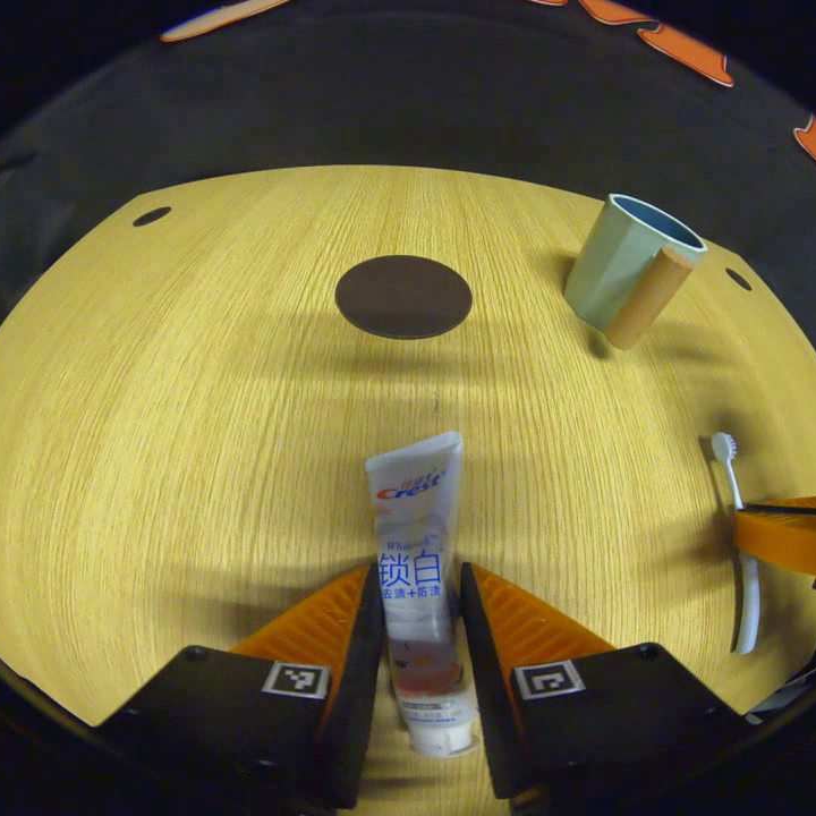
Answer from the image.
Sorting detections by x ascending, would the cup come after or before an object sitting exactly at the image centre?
After
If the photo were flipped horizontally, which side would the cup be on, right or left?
Left
